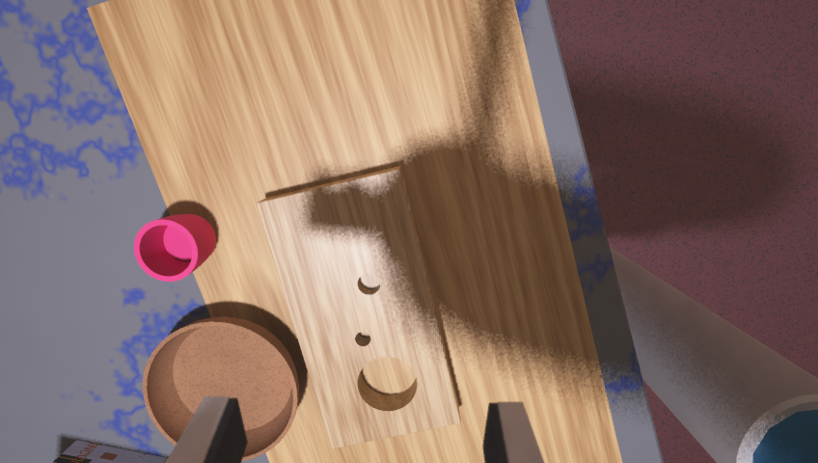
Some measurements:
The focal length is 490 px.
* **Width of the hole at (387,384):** 0.037 m
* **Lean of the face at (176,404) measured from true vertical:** 25°
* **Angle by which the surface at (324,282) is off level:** 0°
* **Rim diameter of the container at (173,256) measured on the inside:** 0.030 m
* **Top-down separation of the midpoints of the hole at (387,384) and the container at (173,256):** 0.151 m
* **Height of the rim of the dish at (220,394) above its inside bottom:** 0.021 m
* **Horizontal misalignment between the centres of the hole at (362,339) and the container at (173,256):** 0.122 m
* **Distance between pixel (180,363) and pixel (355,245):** 0.143 m
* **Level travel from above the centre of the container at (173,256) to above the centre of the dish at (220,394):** 0.094 m
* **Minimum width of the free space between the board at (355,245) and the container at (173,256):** 0.035 m
